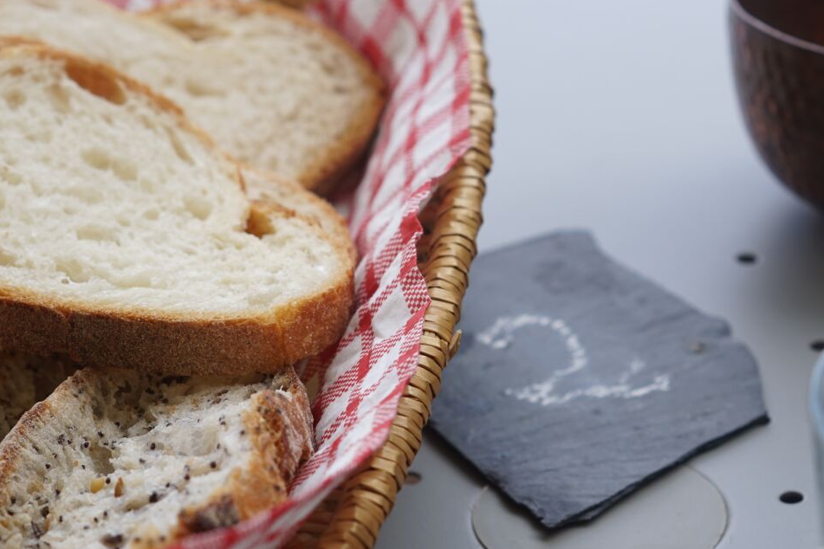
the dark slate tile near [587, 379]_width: 8cm
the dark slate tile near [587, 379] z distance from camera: 56cm
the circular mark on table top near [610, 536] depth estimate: 51cm
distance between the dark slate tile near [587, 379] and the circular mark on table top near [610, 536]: 6cm
